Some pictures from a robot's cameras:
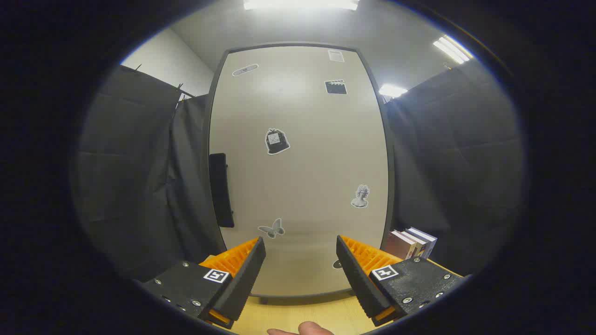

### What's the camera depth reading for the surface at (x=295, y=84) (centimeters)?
26.0 cm or so.

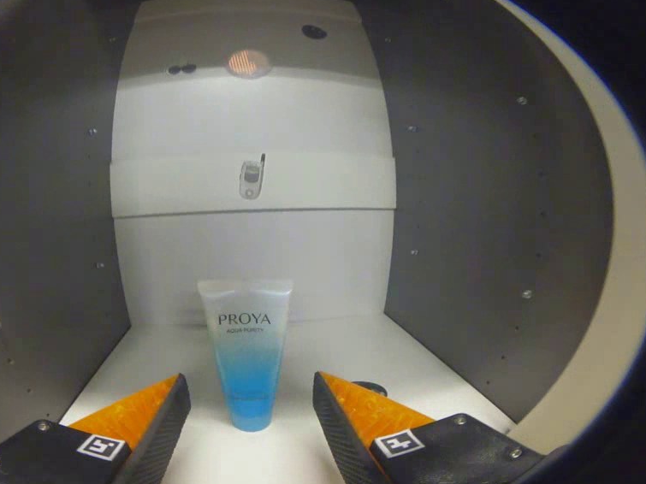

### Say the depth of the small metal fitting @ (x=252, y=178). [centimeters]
Roughly 29.0 cm.

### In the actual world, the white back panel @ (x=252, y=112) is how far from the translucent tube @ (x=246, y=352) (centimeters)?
Looks like 28.4 cm.

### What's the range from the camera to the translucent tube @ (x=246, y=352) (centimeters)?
12.9 cm.

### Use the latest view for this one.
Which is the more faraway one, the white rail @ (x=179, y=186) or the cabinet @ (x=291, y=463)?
It's the white rail.

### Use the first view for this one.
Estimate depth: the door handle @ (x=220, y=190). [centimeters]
About 23.7 cm.

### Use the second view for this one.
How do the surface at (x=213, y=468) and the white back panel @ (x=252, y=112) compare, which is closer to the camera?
Closer: the surface at (x=213, y=468)

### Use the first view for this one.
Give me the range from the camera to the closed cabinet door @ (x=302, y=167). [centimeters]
Approximately 26.7 cm.

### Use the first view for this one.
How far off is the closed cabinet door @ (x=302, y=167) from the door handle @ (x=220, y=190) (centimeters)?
My estimate is 15.2 cm.

